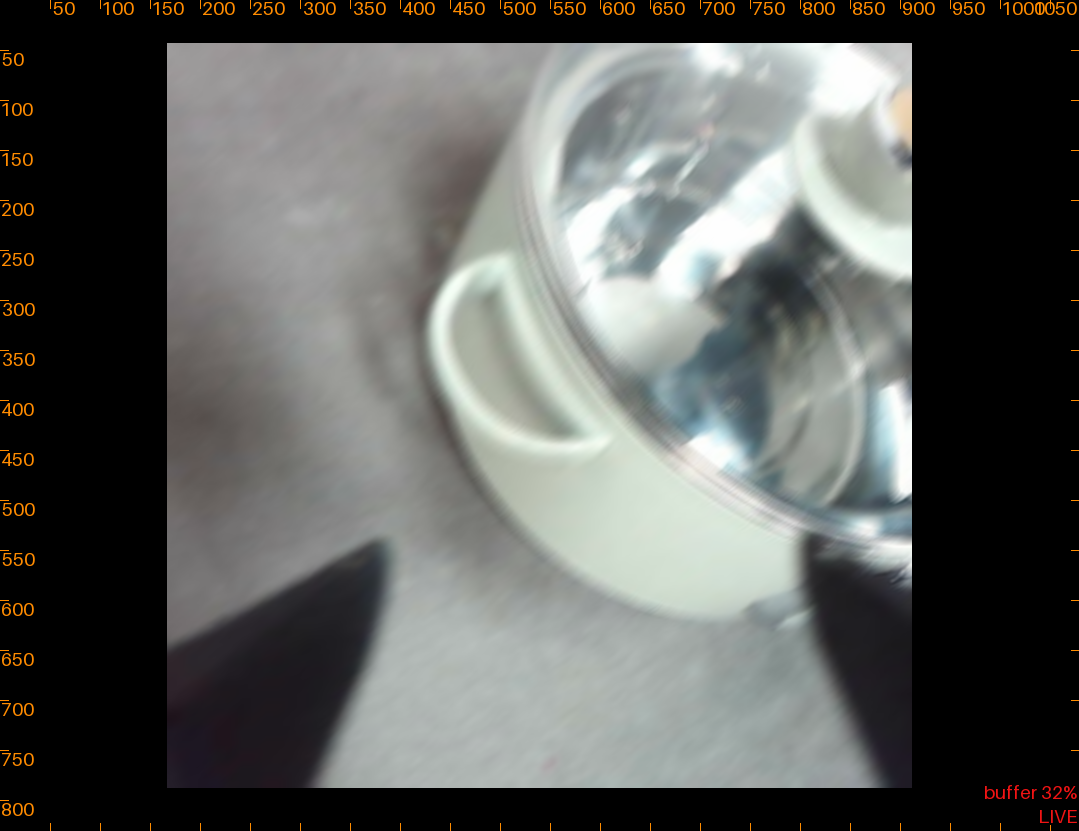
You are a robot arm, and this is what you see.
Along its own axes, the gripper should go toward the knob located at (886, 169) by 0.09m to the right and 0.07m up.
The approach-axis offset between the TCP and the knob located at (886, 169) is 0.11m.
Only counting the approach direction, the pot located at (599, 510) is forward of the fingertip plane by 0.10m.
